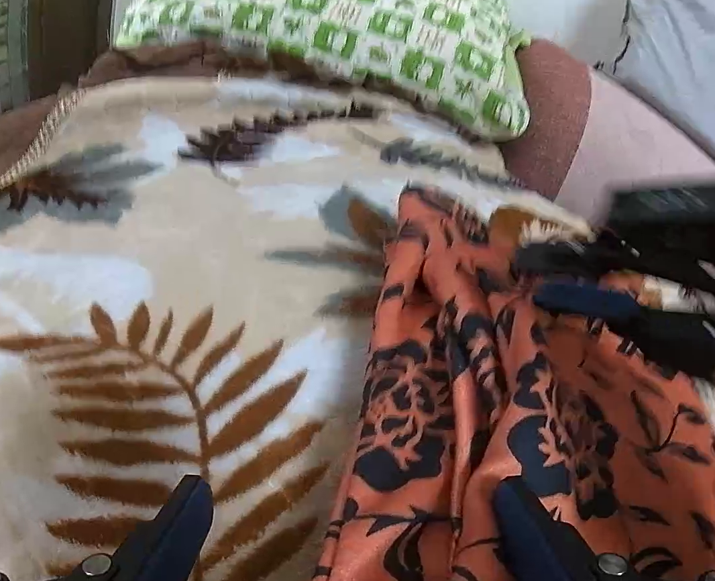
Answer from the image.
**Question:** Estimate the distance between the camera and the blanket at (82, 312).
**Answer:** From where the picture was taken, the blanket at (82, 312) is about 166 millimeters away.

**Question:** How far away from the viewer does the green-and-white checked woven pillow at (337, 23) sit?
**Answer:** Along the camera's viewing axis, the green-and-white checked woven pillow at (337, 23) is 371 millimeters out.

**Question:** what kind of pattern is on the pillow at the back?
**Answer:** It has a green and white checked pattern with small printed motifs.

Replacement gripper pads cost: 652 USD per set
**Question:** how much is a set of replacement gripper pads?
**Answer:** 652 USD

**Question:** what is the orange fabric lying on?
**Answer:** It's lying on the cream blanket.

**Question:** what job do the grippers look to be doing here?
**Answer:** They seem to be handling a piece of cloth, maybe to fold or straighten it.

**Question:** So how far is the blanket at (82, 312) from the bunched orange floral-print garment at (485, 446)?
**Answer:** distance from the blanket at (82, 312) to the bunched orange floral-print garment at (485, 446) is roughly 183 millimeters

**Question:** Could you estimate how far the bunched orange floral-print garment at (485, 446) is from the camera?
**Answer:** Looking through the camera, the bunched orange floral-print garment at (485, 446) is about 123 millimeters away.

